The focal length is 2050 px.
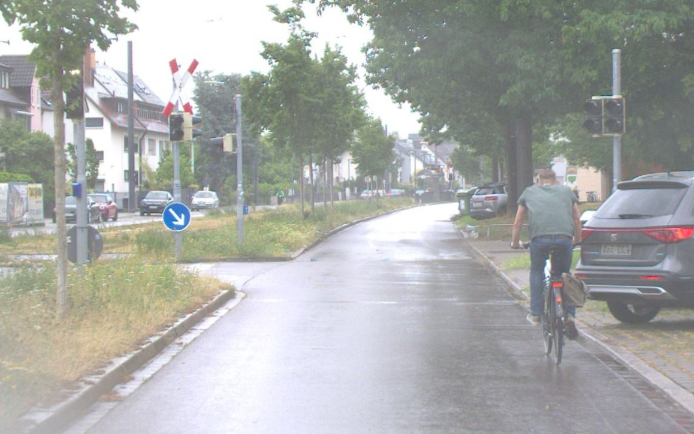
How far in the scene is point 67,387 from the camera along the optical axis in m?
14.1

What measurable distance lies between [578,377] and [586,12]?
150 ft

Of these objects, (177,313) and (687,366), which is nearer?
(687,366)

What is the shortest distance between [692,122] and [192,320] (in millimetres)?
44319

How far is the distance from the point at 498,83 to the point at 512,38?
198 centimetres

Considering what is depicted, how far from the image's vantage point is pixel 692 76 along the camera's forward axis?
60949 millimetres

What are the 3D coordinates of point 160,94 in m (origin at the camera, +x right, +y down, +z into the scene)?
(-3.88, -2.54, 42.80)

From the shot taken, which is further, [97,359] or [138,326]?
[138,326]

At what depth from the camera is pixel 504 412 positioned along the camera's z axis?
1409 centimetres

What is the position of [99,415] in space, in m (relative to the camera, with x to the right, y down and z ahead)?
(-1.64, 1.31, 13.68)

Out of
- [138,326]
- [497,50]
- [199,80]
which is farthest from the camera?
[497,50]

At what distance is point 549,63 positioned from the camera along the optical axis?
189 feet

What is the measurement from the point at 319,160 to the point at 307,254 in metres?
26.5

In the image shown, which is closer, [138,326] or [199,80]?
[138,326]

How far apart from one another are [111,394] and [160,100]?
28.6 metres

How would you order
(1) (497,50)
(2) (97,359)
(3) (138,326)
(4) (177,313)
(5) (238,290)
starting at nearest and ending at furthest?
(2) (97,359)
(3) (138,326)
(4) (177,313)
(5) (238,290)
(1) (497,50)

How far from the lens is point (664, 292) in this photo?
21248 millimetres

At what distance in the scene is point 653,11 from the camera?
55.8 metres

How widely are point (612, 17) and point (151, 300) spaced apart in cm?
3595

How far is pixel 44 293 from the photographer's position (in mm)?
20781

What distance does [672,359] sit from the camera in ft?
58.5

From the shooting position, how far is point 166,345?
59.7 ft

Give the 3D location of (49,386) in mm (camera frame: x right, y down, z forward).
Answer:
(-1971, 1120, 13654)
